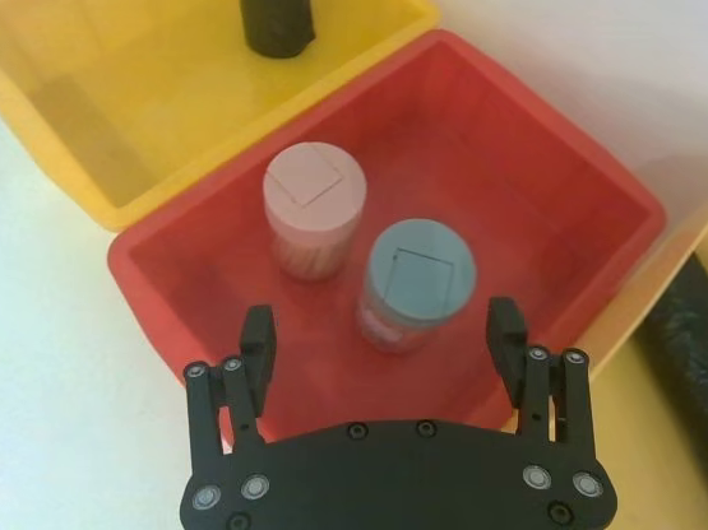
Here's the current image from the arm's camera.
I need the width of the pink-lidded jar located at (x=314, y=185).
45 mm.

